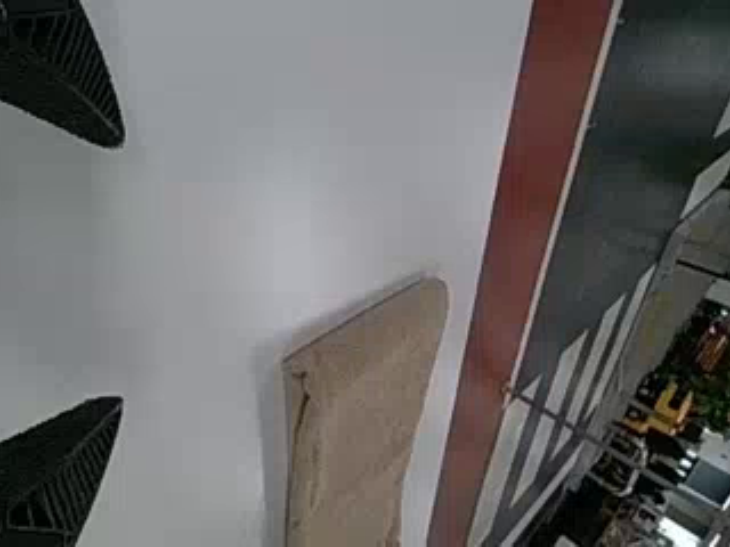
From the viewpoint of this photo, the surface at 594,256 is 152.9 in away.
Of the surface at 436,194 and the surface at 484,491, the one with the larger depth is the surface at 484,491.
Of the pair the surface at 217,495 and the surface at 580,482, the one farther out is the surface at 580,482.
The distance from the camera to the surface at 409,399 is 19.8 in.
